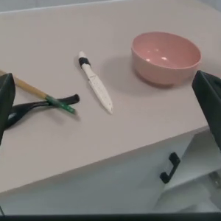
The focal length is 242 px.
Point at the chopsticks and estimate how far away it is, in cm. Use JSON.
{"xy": [29, 88], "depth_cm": 48.3}
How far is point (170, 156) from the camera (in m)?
0.530
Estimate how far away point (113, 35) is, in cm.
71.1
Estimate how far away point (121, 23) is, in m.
0.773
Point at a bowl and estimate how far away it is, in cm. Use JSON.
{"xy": [164, 57], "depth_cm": 58.1}
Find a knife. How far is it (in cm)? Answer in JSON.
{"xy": [99, 94], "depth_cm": 49.4}
